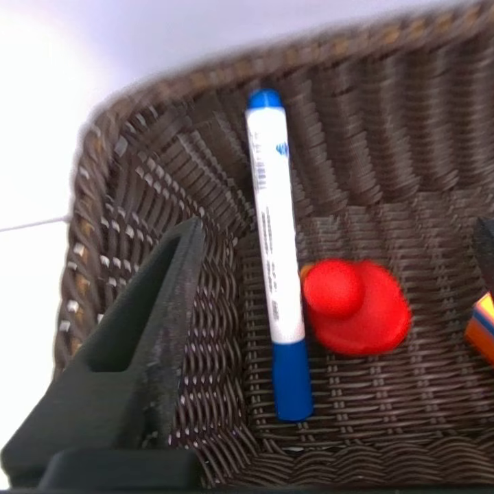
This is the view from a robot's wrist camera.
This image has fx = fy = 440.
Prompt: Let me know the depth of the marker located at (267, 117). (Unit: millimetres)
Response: 183 mm

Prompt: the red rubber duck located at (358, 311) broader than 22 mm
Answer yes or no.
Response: yes

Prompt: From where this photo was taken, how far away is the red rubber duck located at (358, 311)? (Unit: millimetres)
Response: 203 mm

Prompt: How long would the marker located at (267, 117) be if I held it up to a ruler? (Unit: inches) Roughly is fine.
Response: 6 in

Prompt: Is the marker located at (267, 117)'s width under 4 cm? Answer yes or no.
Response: yes

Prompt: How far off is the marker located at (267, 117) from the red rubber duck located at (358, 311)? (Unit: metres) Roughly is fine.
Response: 0.09 m

